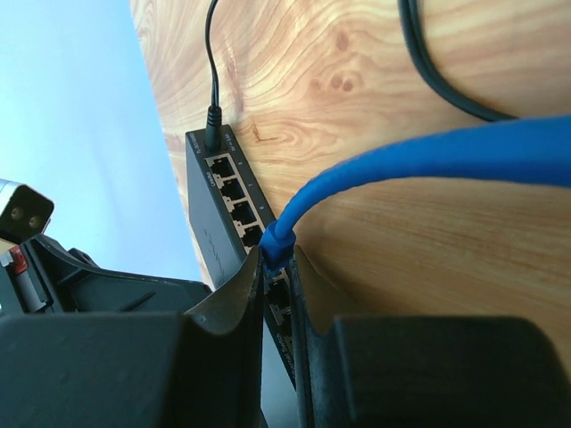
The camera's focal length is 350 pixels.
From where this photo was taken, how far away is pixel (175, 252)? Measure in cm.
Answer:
approx. 54.8 centimetres
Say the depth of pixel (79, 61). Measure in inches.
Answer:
approx. 17.6 inches
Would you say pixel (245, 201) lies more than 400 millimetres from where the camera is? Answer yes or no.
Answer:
no
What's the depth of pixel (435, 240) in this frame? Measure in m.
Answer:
approx. 0.080 metres
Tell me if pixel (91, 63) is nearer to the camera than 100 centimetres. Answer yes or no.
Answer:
yes
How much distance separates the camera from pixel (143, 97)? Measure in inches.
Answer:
approx. 19.1 inches
